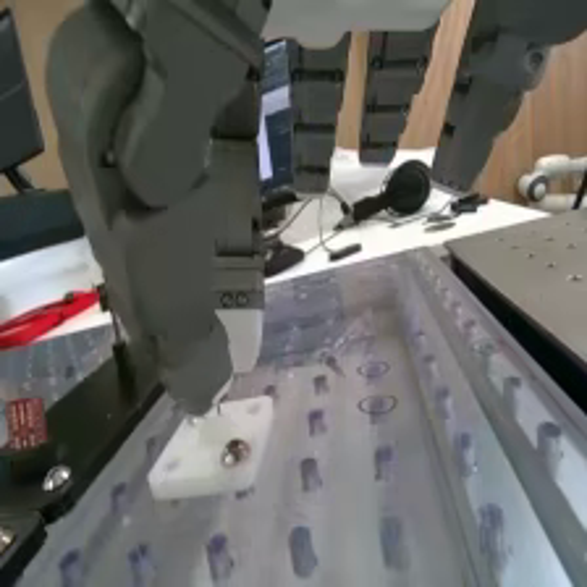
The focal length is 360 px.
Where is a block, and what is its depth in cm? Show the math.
Location: (218, 449)
Endpoints: (157, 459), (268, 441)
Size in the image = √((268 - 157)² + (459 - 441)²) = 112 px
Real size ≈ 4.3 cm
Distance from the camera = focal length × real size / size in the image = 360 × 4.3 / 112 = 13.8 cm
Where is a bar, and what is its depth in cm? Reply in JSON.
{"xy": [95, 452], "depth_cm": 15.5}
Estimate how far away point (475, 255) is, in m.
0.280
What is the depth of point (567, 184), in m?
2.220
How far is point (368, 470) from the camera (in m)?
0.118
